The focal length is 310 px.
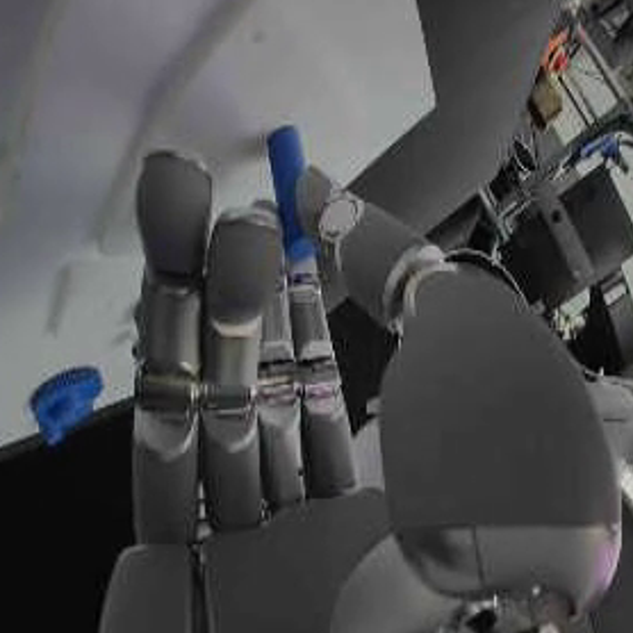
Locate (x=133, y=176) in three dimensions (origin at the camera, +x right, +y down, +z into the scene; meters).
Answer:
(-0.074, -0.044, 0.106)

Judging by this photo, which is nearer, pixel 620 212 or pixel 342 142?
pixel 342 142

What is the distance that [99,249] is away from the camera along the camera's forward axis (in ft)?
0.41

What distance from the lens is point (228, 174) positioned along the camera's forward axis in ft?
0.45

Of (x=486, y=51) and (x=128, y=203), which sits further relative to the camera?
(x=486, y=51)

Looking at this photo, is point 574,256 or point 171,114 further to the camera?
point 574,256

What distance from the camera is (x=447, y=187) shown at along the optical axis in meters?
0.40

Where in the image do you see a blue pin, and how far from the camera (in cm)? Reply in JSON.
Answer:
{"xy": [288, 190], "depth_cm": 12.2}

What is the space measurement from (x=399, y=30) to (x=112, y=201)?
5.57 inches

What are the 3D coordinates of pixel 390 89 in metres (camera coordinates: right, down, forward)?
(0.040, -0.105, 0.154)

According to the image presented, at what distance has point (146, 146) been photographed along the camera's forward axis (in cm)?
10.0

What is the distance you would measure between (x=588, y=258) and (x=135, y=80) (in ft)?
4.01

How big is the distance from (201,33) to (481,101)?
0.25m

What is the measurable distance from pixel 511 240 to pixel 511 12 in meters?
1.12

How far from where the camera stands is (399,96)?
164 mm

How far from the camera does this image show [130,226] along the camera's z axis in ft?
0.41

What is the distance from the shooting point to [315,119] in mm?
142

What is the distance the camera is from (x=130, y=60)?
0.07 meters
